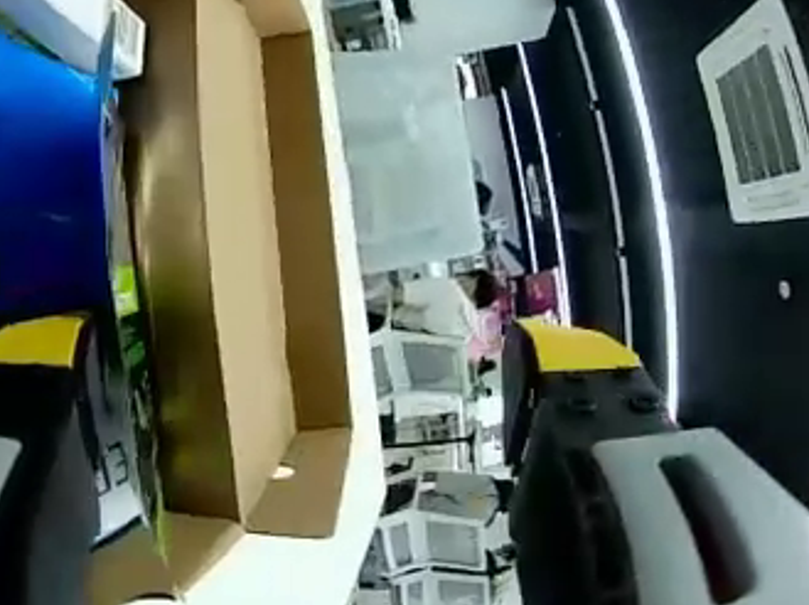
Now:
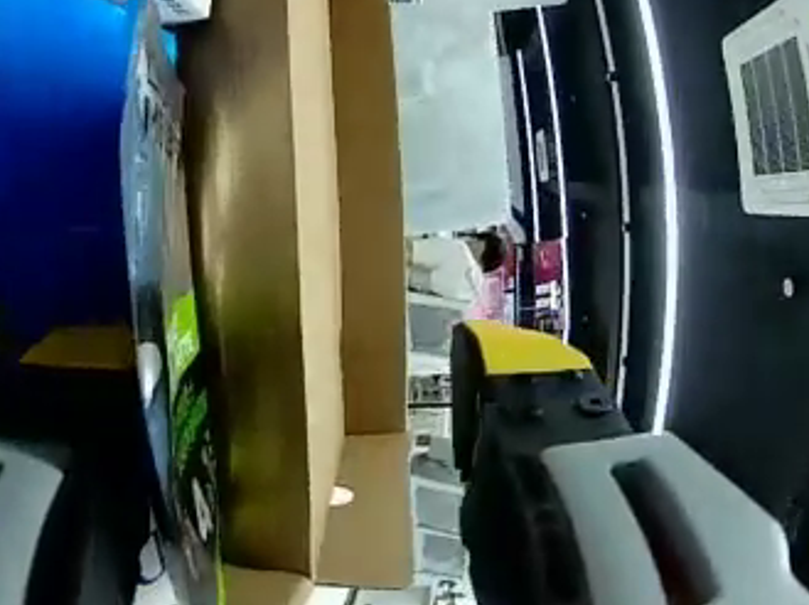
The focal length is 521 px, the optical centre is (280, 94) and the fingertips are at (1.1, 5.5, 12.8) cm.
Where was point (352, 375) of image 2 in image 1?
[298, 375]
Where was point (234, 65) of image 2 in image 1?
[160, 107]
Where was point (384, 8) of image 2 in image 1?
[311, 58]
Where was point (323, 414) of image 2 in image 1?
[260, 401]
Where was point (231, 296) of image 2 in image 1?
[156, 276]
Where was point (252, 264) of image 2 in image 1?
[172, 252]
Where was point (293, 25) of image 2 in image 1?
[203, 76]
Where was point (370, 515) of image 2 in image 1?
[306, 484]
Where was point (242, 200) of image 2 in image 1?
[160, 204]
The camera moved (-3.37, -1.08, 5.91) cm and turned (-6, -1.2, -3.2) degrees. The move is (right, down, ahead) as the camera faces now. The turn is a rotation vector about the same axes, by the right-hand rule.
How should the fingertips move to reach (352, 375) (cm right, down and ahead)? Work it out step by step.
In image 1: (298, 375)
Lens distortion: noticeable, but triangulation still works here
With the camera's turn undone = (298, 375) rotated by (6, 1.2, 3.2) degrees = (294, 309)
Parallax in y = 309 - 375 = -66 px
Pixels from centre = 309 - 94 = 215 px
Depth = (focal length * move down - pixels from centre * move ahead) / parallax = (521 * (-1.08) - 215 * 5.91) / (-66) = (-562.68 - 1270.65) / (-66) = -1833.33 / (-66) = 27.8 cm
Right of the camera ≈ 4.3 cm
Down from the camera ≈ 16.9 cm
From the fingertips = (right, down, depth) - fingertips = (4.3, 16.9, 27.8) - (1.1, 5.5, 12.8) = (3.2, 11.4, 15.0) cm
Would closing now pinch that exact spot? no
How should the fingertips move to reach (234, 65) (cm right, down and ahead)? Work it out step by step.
In image 1: (160, 107)
Lens distortion: small
With the camera's turn undone = (160, 107) rotated by (6, 1.2, 3.2) degrees = (172, 46)
Parallax in x = 172 - 234 = -62 px
Pixels from centre = 172 - 280 = -108 px
Depth = (focal length * move right - pixels from centre * move ahead) / parallax = (521 * (-3.37) - (-108) * 5.91) / (-62) = (-1755.77 - (-638.28)) / (-62) = -1117.49 / (-62) = 18.0 cm
Right of the camera = (x - centre x) * depth / focal length = (234 - 280) * 18.0 / 521 = -1.6 cm
Down from the camera = (y - centre y) * depth / focal length = (65 - 94) * 18.0 / 521 = -1.0 cm
From the fingertips = (right, down, depth) - fingertips = (-1.6, -1.0, 18.0) - (1.1, 5.5, 12.8) = (-2.7, -6.5, 5.2) cm
Would closing now pinch that exact spot? no
